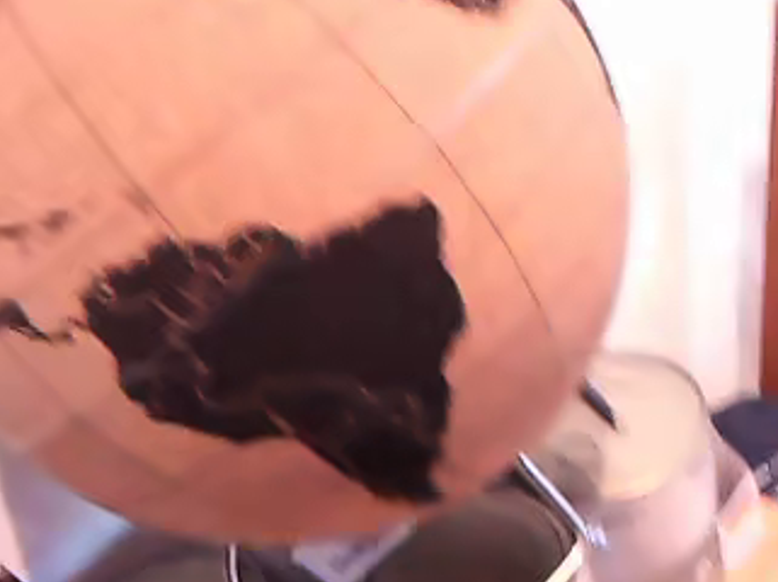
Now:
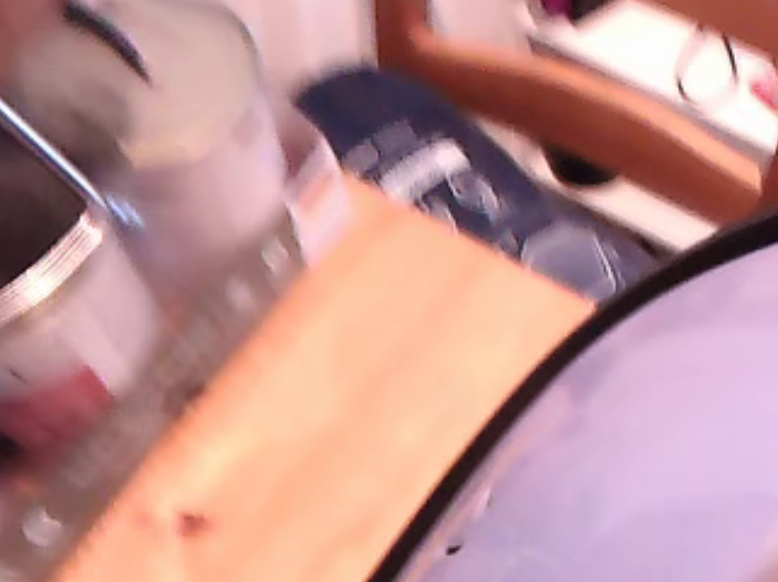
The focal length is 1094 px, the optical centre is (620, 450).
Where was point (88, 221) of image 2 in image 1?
[576, 547]
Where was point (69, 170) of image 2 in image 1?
[564, 507]
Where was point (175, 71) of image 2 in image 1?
[637, 419]
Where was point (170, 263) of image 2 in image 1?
[625, 581]
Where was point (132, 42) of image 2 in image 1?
[604, 397]
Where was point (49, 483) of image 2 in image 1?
out of view
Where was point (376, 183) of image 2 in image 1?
[774, 499]
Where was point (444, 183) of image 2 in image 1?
out of view
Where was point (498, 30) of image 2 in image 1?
out of view
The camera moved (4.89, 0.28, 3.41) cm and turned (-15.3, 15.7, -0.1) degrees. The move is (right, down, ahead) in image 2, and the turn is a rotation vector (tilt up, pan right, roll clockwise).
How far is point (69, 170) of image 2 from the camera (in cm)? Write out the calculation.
In image 1: (564, 507)
Lens distortion: small
Corrected for the turn = (564, 507) rotated by (15.3, -15.7, 0.1) degrees = (244, 204)
Disparity in x = 244 - 69 = 175 px
Pixels from centre = 244 - 620 = -376 px
Depth = (focal length × move right - pixels from centre × move ahead) / disparity = (1094 × 4.89 - (-376) × 3.41) / 175 = (5349.66 - (-1282.16)) / 175 = 6631.82 / 175 = 37.9 cm
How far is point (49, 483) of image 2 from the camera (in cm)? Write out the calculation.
In image 1: out of view, so can't triangulate
Depth ≈ 44.0 cm
